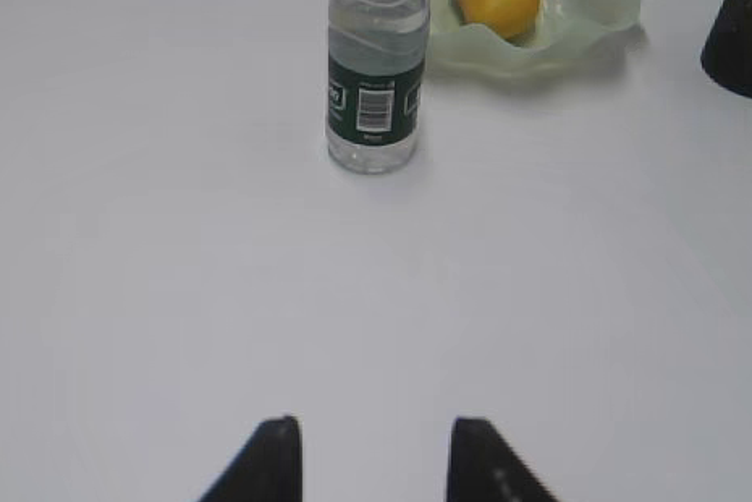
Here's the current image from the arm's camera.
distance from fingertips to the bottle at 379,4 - 35.6 cm
